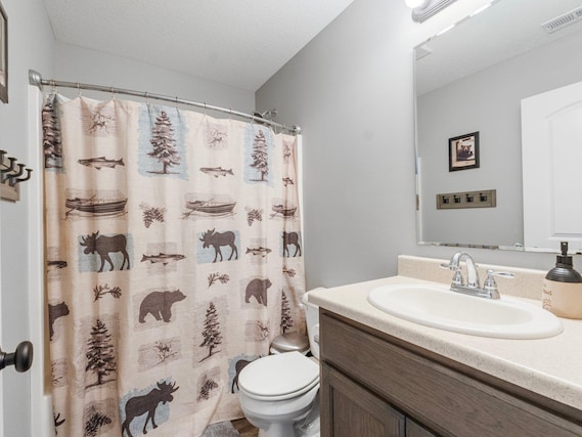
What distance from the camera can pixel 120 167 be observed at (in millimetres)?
1493

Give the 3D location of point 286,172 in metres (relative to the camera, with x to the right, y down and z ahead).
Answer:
(-0.03, -0.35, 2.08)

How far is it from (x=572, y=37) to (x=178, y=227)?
73.3 inches

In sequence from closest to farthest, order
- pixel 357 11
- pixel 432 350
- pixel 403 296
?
pixel 432 350
pixel 403 296
pixel 357 11

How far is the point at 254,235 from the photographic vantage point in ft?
6.20

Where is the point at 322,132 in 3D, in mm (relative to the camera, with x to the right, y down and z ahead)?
(223, -603, 1913)

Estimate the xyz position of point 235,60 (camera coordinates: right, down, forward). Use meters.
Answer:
(-0.45, -1.28, 2.22)

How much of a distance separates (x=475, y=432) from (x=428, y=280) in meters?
0.70

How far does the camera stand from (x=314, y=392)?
1.32 metres

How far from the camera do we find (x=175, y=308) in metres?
1.59

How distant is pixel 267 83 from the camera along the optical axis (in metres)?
2.55

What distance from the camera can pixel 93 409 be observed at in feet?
4.63

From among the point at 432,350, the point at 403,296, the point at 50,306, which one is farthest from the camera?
the point at 50,306

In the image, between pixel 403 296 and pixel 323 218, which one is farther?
pixel 323 218

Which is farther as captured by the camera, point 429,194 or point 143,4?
point 143,4

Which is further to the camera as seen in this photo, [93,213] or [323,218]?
[323,218]

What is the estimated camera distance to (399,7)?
137 cm

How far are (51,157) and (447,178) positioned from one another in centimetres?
189

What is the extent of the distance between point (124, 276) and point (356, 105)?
1628 millimetres

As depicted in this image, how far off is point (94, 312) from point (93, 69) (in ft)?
5.92

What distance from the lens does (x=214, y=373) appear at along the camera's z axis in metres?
1.71

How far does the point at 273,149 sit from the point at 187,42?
3.27ft

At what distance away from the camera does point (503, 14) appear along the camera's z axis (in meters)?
1.04
